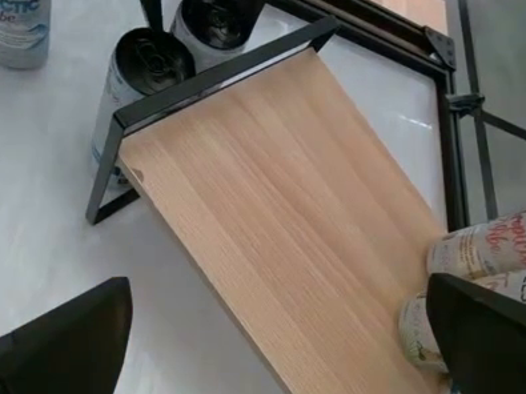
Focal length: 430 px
How far apart are the jaw tips and the board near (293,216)? [centimeters]
19.7
